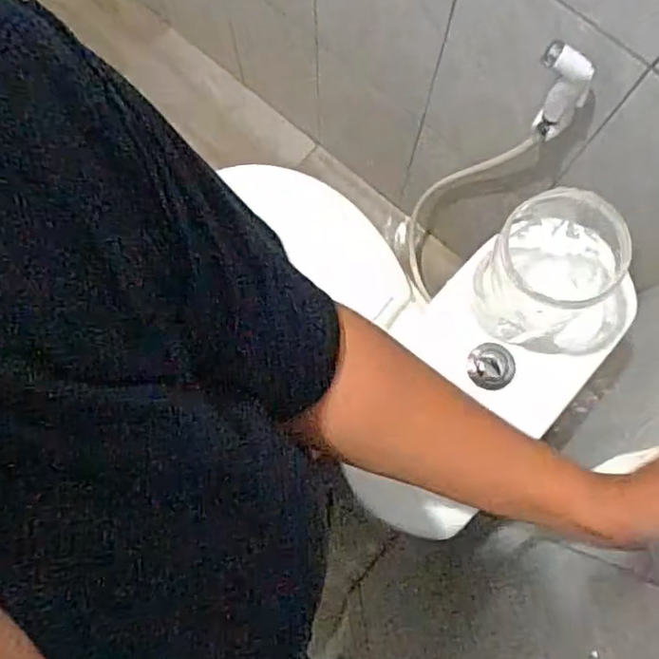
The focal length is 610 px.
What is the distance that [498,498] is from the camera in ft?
1.284

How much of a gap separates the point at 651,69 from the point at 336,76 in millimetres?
598

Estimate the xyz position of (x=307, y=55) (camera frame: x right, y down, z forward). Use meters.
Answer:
(-0.046, -0.563, 1.262)

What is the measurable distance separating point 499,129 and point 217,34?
66.5cm

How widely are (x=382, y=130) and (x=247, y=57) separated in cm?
36.1

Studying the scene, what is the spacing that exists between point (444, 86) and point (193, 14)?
2.013 feet

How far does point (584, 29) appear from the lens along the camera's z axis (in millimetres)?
694

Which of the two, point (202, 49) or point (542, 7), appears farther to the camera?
point (202, 49)

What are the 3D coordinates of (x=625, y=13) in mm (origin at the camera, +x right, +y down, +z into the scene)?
(310, -331, 645)

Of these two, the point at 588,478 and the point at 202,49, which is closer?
the point at 588,478

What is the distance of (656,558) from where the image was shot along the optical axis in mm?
427

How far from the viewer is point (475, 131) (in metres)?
1.068

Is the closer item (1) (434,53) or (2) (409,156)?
(1) (434,53)

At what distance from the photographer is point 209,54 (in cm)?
139.8

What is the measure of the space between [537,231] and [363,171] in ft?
2.835

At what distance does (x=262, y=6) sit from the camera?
3.924 feet

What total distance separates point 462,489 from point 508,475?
30mm

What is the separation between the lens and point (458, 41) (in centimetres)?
88.6

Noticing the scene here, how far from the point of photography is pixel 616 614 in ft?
1.376

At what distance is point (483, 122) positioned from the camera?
3.409 ft

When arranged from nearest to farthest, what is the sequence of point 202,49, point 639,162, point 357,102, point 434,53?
point 639,162 < point 434,53 < point 357,102 < point 202,49

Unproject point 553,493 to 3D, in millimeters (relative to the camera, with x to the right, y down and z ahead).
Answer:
(141, 103, 387)

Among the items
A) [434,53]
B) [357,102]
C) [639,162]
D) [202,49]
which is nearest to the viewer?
[639,162]
